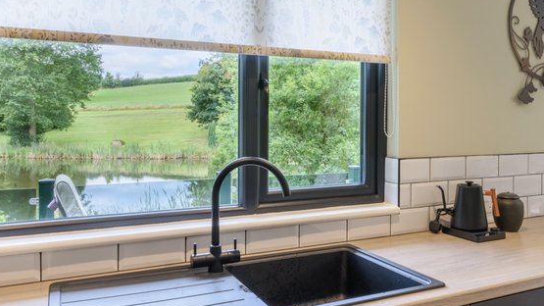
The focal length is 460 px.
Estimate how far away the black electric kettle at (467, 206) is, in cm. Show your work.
Opposite edges: (469, 181), (469, 232)
Actual size ~ 21.1 cm
Apparent size = 232 - 181 = 51 px
Distance = focal length * actual size / apparent size = 460 * 21.1 / 51 = 190.3 cm
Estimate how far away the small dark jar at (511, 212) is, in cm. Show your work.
Opposite edges: (509, 192), (509, 232)
Actual size ~ 17.6 cm
Apparent size = 232 - 192 = 40 px
Distance = focal length * actual size / apparent size = 460 * 17.6 / 40 = 202.4 cm
